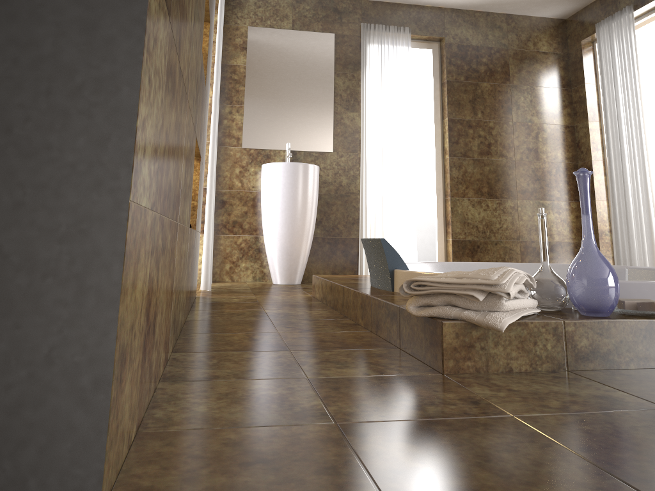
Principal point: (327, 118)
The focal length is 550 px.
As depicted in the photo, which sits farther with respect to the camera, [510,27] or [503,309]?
[510,27]

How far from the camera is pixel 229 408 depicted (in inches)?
41.1

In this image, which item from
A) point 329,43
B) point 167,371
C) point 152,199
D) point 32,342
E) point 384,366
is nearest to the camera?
point 32,342

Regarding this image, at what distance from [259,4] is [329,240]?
213 centimetres

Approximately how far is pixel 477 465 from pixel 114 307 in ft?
1.83

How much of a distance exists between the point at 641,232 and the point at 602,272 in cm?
323

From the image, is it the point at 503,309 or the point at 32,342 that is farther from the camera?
the point at 503,309

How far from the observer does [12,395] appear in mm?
644

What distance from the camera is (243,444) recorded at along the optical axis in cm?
86

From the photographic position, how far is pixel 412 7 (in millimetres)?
5158

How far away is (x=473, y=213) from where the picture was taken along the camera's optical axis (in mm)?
4835

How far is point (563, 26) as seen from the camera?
17.8 ft

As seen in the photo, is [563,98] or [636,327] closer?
[636,327]

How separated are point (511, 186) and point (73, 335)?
15.5ft

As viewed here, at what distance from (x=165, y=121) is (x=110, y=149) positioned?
1.17 feet

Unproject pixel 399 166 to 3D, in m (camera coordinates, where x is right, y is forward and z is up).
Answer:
(0.62, 4.79, -0.42)

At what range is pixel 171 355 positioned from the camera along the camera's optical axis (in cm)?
152

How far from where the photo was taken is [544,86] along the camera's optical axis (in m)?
5.24

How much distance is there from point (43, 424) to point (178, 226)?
0.89m

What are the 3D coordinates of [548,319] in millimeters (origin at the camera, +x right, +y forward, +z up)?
(571, 1429, -521)

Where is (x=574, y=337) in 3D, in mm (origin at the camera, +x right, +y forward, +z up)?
(639, 1429, -566)

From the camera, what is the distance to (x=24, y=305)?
2.18 feet

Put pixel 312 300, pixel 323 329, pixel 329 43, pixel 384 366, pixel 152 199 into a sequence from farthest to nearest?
pixel 329 43 → pixel 312 300 → pixel 323 329 → pixel 384 366 → pixel 152 199
